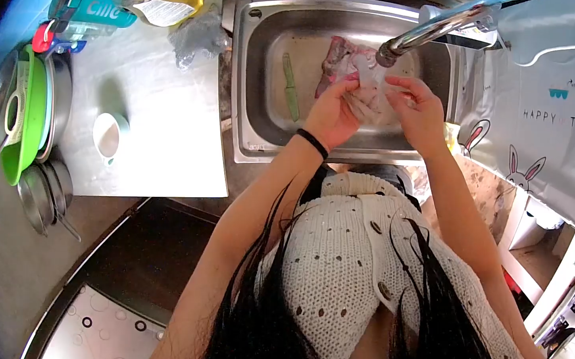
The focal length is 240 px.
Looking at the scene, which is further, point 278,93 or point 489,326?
point 278,93

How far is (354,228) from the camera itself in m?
0.235

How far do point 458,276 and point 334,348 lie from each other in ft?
0.408

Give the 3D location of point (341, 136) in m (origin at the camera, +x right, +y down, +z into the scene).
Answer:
(0.077, -0.063, 0.342)

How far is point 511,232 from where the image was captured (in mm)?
1261

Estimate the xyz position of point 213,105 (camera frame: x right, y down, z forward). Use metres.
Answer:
(-0.154, -0.147, 0.461)

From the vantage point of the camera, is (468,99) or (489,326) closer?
(489,326)

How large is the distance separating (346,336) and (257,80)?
2.074 ft

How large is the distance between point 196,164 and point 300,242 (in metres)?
0.368

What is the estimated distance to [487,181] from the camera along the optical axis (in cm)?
128.0

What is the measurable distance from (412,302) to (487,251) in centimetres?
18.7

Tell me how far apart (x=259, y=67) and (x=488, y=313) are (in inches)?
27.58

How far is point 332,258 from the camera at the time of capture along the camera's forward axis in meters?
0.187

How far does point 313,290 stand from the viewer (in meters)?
0.166

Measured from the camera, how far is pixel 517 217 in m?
1.190

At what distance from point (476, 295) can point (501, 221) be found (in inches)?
75.30

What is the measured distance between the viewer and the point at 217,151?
1.626 ft

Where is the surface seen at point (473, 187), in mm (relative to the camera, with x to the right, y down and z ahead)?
(1211, 40, 1257)

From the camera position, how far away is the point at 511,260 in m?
1.197

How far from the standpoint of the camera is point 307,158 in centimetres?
31.7
